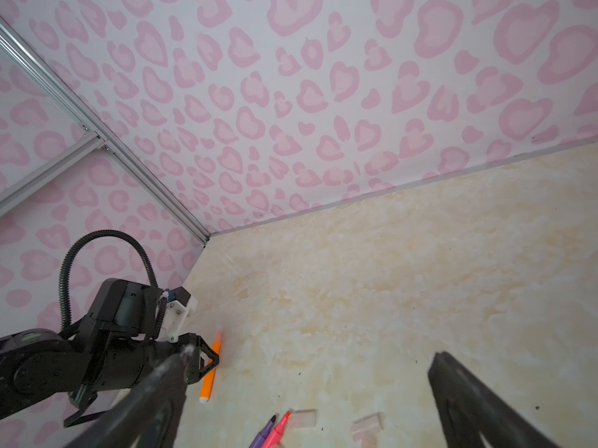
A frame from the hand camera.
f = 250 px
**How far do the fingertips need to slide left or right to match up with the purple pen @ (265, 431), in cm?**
5.5 centimetres to the left

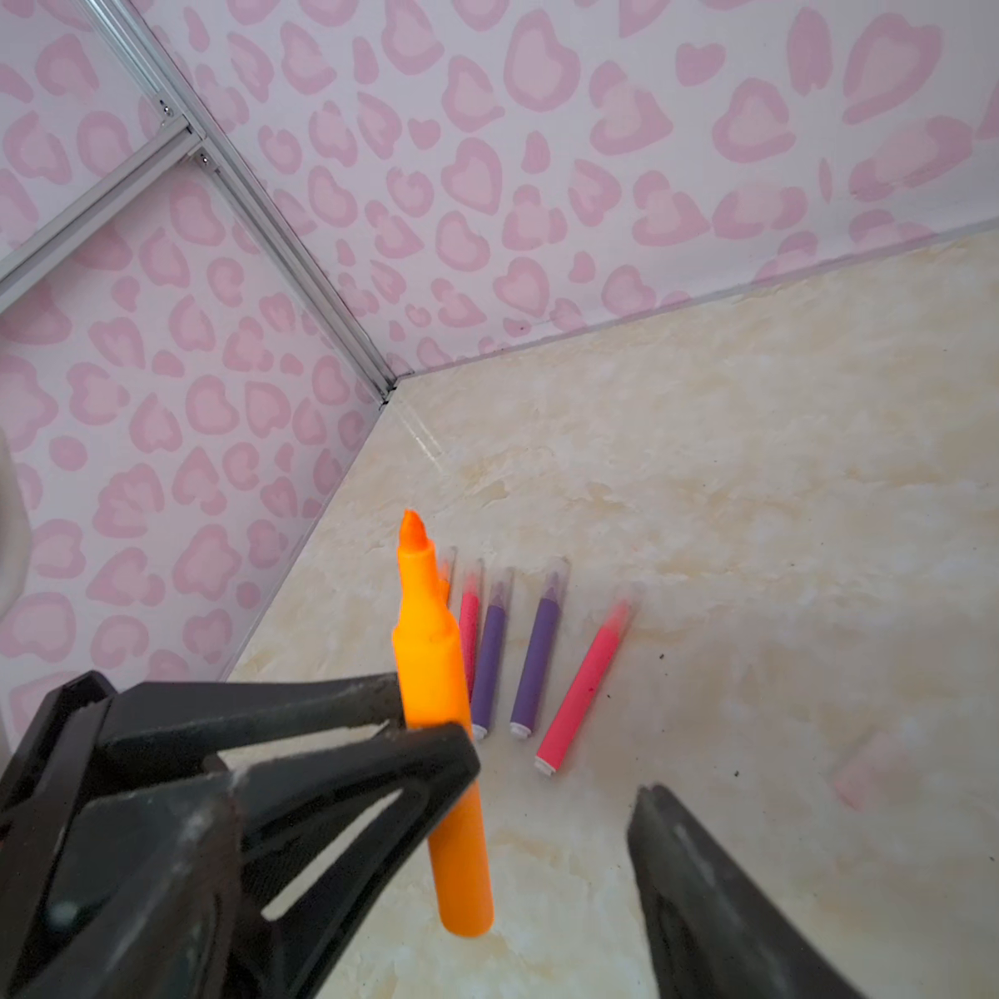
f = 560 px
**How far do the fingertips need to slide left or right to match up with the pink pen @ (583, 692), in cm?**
10.4 centimetres to the right

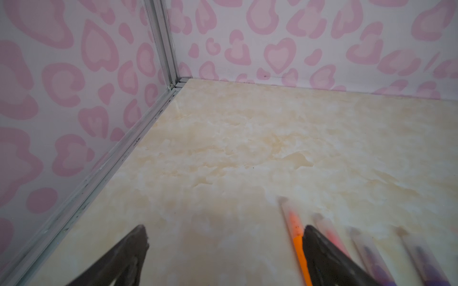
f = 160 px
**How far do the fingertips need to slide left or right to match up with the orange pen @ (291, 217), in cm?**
8.0 centimetres to the right

